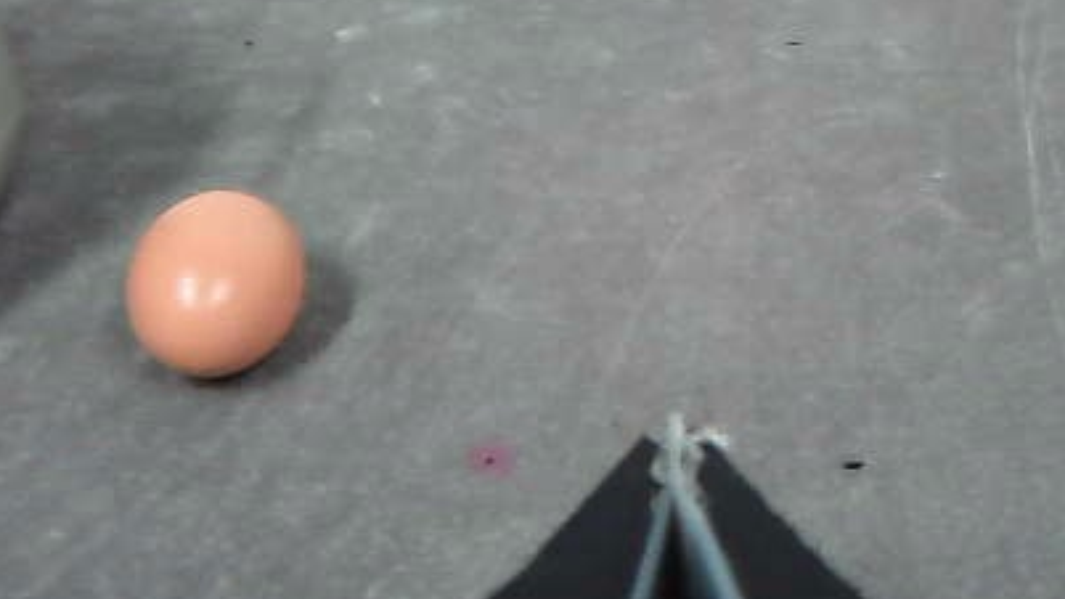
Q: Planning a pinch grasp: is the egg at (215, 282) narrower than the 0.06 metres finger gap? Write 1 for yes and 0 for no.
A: 1
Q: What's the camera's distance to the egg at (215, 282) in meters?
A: 0.301 metres
